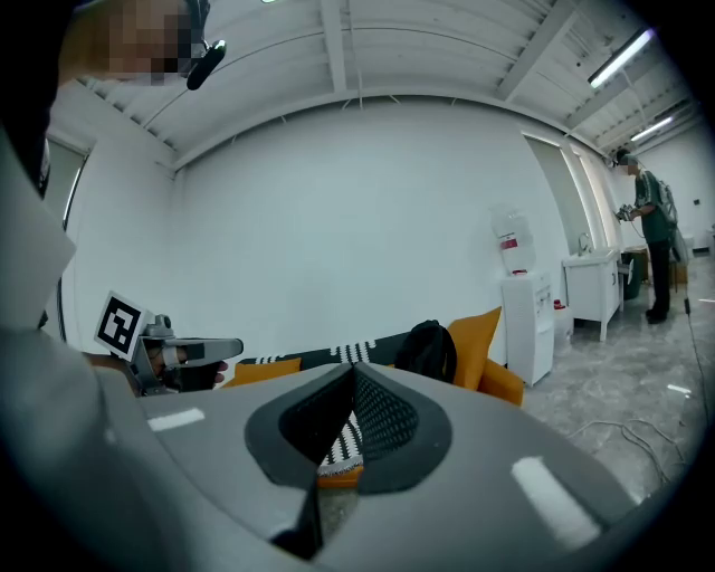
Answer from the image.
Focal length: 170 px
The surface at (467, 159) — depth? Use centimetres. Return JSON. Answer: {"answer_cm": 117.2}
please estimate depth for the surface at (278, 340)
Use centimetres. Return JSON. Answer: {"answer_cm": 120.2}
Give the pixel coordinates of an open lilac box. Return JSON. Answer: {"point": null}
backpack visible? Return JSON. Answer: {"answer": true}
